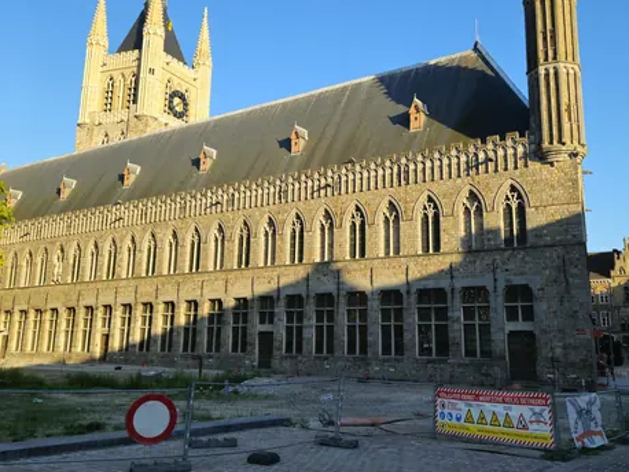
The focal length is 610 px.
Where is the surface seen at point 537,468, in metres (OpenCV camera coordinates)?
(3.60, 3.73, 9.91)

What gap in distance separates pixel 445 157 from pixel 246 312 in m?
15.1

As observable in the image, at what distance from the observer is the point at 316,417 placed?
16.1 metres

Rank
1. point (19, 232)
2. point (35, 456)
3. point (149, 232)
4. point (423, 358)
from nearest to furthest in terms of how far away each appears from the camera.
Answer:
1. point (35, 456)
2. point (423, 358)
3. point (149, 232)
4. point (19, 232)

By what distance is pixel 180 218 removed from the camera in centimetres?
4158

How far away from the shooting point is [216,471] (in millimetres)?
9625

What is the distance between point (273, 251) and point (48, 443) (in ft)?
86.7

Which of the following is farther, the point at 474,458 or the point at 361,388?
the point at 361,388

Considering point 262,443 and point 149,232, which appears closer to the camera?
point 262,443

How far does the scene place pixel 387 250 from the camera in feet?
106

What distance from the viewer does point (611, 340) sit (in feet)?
87.5

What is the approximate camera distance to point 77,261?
4788 centimetres

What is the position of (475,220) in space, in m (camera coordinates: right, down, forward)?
(7.97, -0.79, 29.77)

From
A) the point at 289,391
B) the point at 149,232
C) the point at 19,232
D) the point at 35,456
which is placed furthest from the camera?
the point at 19,232

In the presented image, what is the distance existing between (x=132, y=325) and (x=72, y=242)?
1023cm

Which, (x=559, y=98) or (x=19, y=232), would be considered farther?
(x=19, y=232)

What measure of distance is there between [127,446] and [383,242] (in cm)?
2235

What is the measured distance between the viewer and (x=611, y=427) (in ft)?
46.4

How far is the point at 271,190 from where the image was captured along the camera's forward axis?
37268 millimetres

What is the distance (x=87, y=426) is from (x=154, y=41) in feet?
210

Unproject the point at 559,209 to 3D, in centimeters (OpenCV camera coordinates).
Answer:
(1119, -122, 2727)

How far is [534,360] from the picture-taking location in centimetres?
2742

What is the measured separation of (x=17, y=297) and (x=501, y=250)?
3996cm
